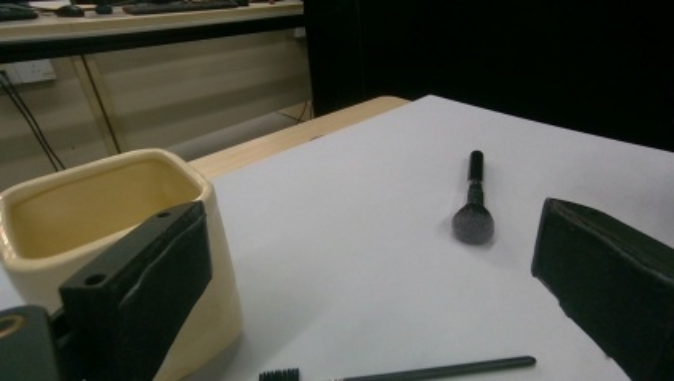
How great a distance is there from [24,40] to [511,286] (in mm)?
1037

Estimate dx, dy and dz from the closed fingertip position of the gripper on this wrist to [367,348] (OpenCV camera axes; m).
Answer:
(0.009, 0.090, 0.099)

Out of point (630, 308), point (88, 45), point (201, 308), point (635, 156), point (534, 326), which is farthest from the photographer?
point (88, 45)

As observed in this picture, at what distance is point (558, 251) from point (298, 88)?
6.220ft

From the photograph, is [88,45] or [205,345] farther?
[88,45]

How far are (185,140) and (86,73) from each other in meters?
0.431

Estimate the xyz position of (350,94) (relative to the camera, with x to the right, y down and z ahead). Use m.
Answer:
(0.056, -0.423, 1.511)

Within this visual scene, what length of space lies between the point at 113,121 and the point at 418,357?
1.405 metres

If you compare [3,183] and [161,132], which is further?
[161,132]

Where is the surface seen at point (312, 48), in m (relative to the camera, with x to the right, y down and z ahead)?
(-0.098, -0.551, 1.330)

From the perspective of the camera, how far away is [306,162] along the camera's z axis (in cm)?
42.0

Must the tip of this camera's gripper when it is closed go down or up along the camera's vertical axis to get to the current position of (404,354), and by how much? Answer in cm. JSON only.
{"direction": "down", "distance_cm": 9.2}

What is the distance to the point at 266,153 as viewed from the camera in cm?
49.1

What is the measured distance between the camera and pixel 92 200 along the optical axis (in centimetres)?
19.2

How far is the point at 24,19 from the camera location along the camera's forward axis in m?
1.110

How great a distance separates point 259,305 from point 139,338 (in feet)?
0.615

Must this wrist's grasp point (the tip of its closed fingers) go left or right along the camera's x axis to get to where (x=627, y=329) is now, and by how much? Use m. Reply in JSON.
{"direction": "right", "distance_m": 0.043}

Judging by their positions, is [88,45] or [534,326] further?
[88,45]

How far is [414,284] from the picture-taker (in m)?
0.256

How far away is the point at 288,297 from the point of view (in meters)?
0.247

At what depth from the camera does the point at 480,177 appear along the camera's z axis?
14.20 inches

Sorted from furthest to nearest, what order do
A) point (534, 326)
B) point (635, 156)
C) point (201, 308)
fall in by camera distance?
point (635, 156) → point (534, 326) → point (201, 308)

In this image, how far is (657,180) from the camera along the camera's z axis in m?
0.378

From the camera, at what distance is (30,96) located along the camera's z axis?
1043 millimetres

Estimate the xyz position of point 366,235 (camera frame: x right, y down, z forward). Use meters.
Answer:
(0.025, 0.040, 0.304)

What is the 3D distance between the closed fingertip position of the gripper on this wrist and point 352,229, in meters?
0.201

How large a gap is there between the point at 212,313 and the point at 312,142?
0.315 m
